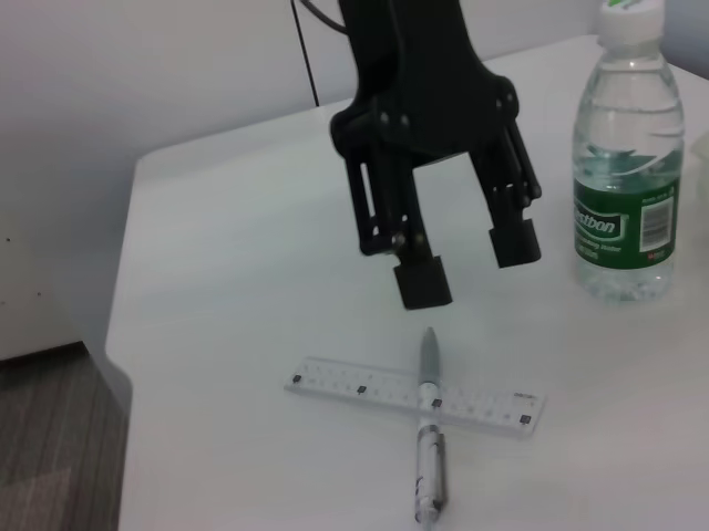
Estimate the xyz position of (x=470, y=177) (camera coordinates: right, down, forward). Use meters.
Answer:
(0.097, -0.080, 0.602)

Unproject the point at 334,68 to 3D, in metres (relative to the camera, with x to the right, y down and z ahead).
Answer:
(-0.034, -0.243, 0.821)

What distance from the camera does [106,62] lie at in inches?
29.63

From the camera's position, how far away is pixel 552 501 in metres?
0.32

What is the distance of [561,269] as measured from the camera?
0.47 m

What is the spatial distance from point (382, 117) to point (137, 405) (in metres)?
0.27

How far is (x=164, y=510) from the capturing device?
1.178 ft

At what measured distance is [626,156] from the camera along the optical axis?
0.37 metres

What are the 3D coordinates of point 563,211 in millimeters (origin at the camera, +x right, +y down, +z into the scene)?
(157, -43, 526)

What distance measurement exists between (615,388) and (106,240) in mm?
692

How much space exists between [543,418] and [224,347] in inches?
8.66

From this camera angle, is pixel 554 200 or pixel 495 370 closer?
pixel 495 370

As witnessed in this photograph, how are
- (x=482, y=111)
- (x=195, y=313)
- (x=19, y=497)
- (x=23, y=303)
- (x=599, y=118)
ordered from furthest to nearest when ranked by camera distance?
(x=23, y=303) > (x=19, y=497) > (x=195, y=313) > (x=599, y=118) > (x=482, y=111)

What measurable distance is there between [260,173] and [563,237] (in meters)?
0.33

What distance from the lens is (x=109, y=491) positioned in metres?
1.33

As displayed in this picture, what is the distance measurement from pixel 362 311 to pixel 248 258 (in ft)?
0.45

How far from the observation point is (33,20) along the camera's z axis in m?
0.71

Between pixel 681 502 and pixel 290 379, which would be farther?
pixel 290 379

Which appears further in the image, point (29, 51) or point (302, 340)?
point (29, 51)

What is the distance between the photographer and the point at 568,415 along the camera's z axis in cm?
36.0

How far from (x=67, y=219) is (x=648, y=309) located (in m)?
0.69

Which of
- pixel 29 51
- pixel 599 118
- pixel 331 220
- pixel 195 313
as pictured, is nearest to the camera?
pixel 599 118

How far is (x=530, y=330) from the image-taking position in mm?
420
